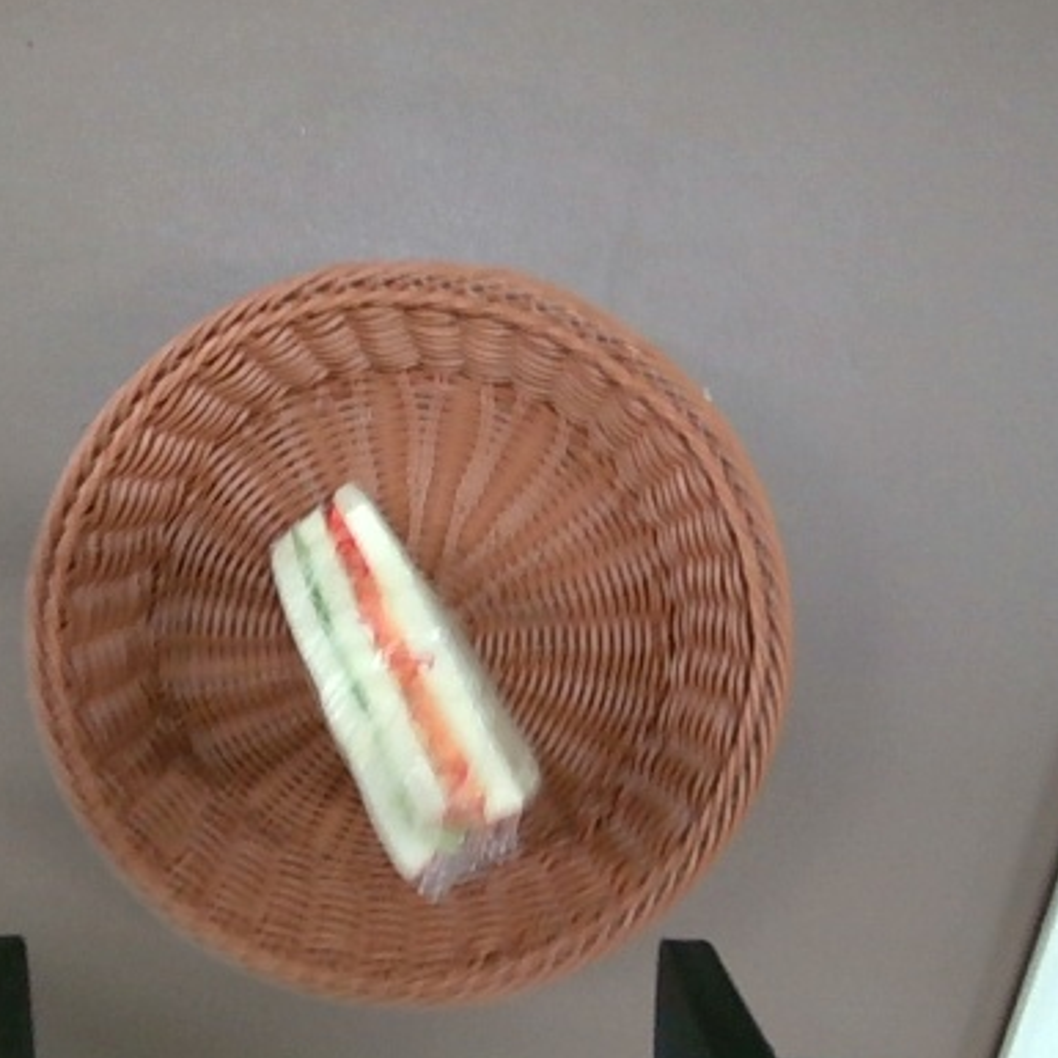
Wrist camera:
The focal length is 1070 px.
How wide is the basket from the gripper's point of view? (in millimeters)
Around 291mm, I'd say.
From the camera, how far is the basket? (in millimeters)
445mm, roughly.
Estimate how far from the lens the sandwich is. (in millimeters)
Roughly 365mm from the viewpoint.
